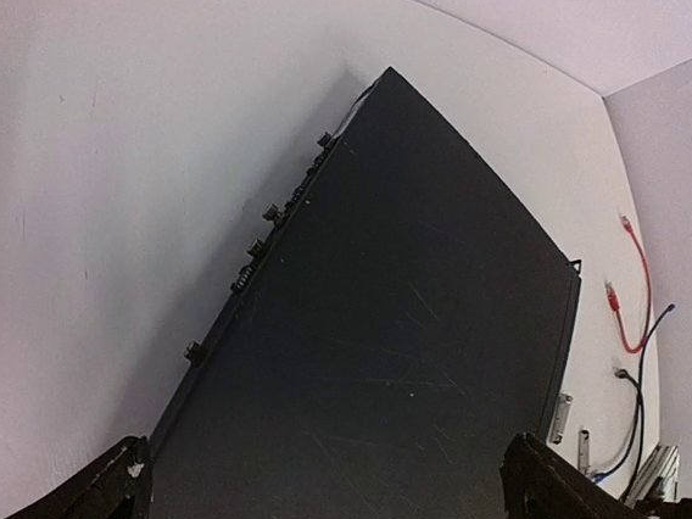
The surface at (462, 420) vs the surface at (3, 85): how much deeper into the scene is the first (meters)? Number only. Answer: 0.087
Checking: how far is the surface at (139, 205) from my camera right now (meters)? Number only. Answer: 0.219
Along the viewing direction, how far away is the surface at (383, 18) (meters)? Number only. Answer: 0.363
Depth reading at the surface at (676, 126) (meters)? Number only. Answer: 0.596
